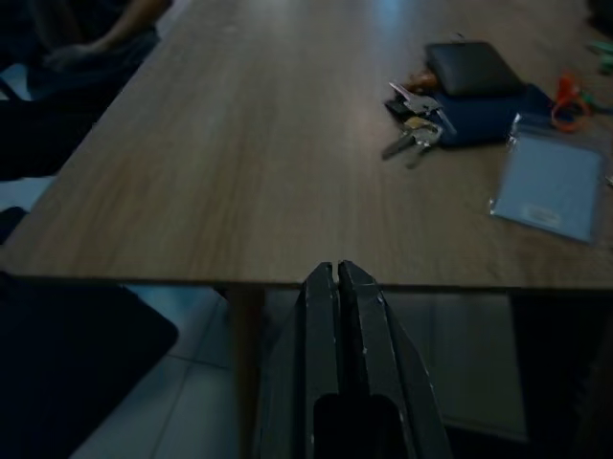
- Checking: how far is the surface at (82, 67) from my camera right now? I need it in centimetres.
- 82.5 centimetres
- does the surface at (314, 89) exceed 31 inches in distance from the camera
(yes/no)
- no
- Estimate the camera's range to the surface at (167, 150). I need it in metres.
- 0.323 metres
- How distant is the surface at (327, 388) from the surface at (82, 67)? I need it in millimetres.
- 980 millimetres
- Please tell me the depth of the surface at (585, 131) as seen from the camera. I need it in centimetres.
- 29.8 centimetres
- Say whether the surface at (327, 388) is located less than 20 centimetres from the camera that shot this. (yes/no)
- yes
